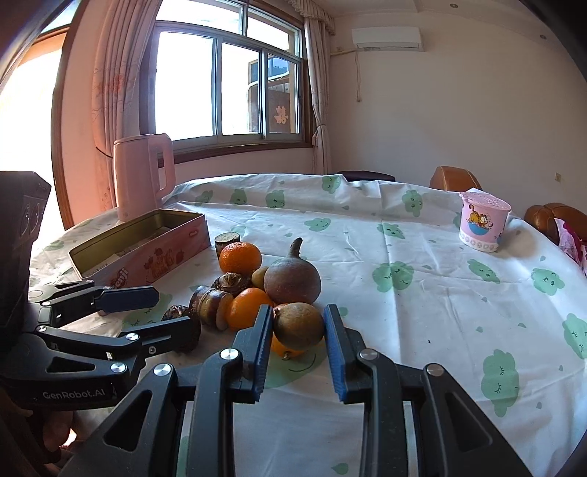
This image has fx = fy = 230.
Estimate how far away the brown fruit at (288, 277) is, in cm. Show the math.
Physical size ≈ 4.4 cm
Opposite edges: (264, 290), (313, 266)
Apparent size = √((313 - 264)² + (290 - 266)²) = 55 px
Distance from the camera = focal length × physical size / apparent size = 230 × 4.4 / 55 = 18.4 cm
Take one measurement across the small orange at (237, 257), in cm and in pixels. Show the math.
Physical size ≈ 4.6 cm
Opposite edges: (219, 255), (261, 261)
Apparent size = √((261 - 219)² + (261 - 255)²) = 42 px
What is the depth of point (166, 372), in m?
0.059
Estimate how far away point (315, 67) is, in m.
1.759
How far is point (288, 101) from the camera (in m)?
1.993
